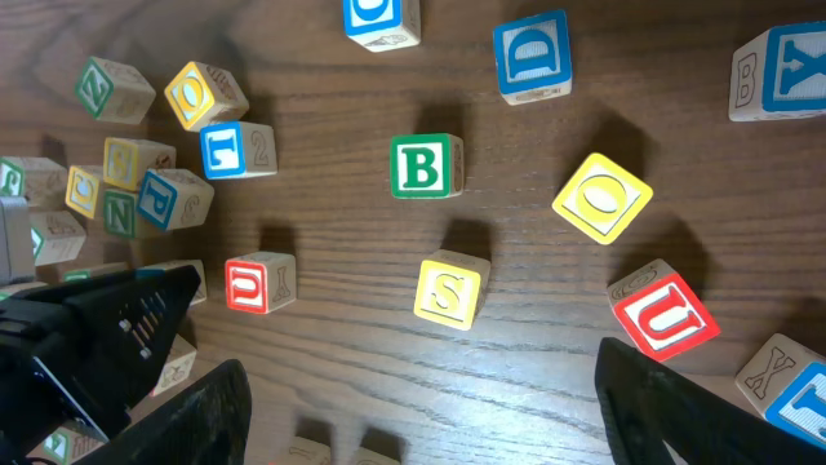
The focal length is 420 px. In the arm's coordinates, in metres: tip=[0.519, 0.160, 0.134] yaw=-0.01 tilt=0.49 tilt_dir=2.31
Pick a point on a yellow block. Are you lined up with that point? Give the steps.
Yellow block: at (448, 291)
Where the gripper would land: (498, 278)
Gap right in the image ≈ -0.019 m
Gap up in the image ≈ -0.002 m
Image right, in the arm's axes = (cos(yaw), sin(yaw)) = (cos(-0.01), sin(-0.01)) = (1.000, -0.010)
Image up, in the arm's axes = (-sin(yaw), cos(yaw)) = (0.010, 1.000)
Move = gap right × image right + gap up × image up = -0.019 × (1.000, -0.010) + (-0.002) × (0.010, 1.000) = (-0.019, -0.002) m
Goal = tip + move = (0.519, 0.160) + (-0.019, -0.002) = (0.500, 0.158) m
Distance to move = √((-0.019)² + (-0.002)²) = 0.019 m
Lined up (within 0.02 m)? 0.019 < 0.02, so yes
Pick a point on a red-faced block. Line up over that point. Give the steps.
Red-faced block: at (666, 320)
Where the gripper would land: (498, 278)
Gap right in the image ≈ 0.074 m
Gap up in the image ≈ -0.007 m
Image right, in the arm's axes = (cos(yaw), sin(yaw)) = (cos(-0.01), sin(-0.01)) = (1.000, -0.010)
Image up, in the arm's axes = (-sin(yaw), cos(yaw)) = (0.010, 1.000)
Move = gap right × image right + gap up × image up = 0.074 × (1.000, -0.010) + (-0.007) × (0.010, 1.000) = (0.074, -0.008) m
Goal = tip + move = (0.519, 0.160) + (0.074, -0.008) = (0.593, 0.152) m
Distance to move = √(0.074² + (-0.008)²) = 0.074 m
Lined up already (within 0.02 m)? 0.074 ≥ 0.02, so no
